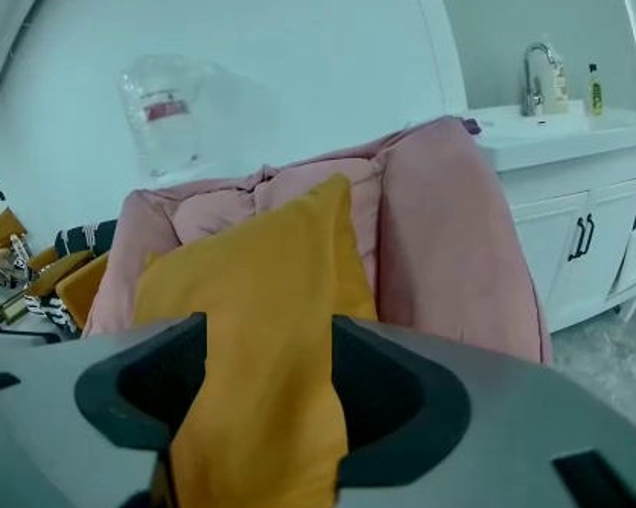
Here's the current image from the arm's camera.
The distance between the lens and the pillow located at <260, 285> is twenty-three centimetres.
The surface at <222, 63> has a depth from the camera of sixty-nine centimetres.
The surface at <295, 58> lies at roughly sixty-eight centimetres from the camera.
Straight-line distance, the pillow located at <260, 285> to the surface at <454, 107>: ninety-six centimetres.
From the camera's viewpoint, the farther of the surface at <274, 73> and the surface at <273, 154> is the surface at <273, 154>.
The camera is separated from the surface at <396, 37> by sixty-one centimetres.
